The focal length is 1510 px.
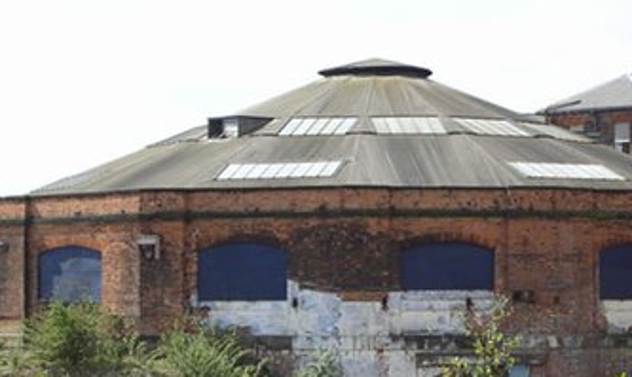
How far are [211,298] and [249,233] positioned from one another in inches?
66.3

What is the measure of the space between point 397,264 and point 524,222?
2.95 metres

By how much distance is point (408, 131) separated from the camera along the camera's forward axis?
38019mm

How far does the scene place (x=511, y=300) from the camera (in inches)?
1286

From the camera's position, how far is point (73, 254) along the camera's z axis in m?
35.8

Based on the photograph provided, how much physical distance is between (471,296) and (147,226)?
294 inches

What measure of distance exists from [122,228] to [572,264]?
1019cm

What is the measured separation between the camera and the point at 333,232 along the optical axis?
3296cm

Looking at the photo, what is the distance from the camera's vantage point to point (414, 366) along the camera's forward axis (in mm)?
32512

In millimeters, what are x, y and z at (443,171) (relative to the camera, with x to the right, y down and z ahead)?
(2929, -394, 34732)

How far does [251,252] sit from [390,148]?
4.94 meters

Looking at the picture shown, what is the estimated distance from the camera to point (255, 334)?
3321cm

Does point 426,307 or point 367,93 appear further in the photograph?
point 367,93

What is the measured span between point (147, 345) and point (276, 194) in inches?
175

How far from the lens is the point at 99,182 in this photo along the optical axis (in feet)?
125

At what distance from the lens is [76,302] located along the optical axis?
35611mm

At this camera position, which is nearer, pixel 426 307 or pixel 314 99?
pixel 426 307

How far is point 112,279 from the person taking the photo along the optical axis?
114 feet

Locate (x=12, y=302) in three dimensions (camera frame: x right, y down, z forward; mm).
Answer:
(-7340, 2755, 36655)

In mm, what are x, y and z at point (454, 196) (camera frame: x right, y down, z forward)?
(3031, 166, 32967)
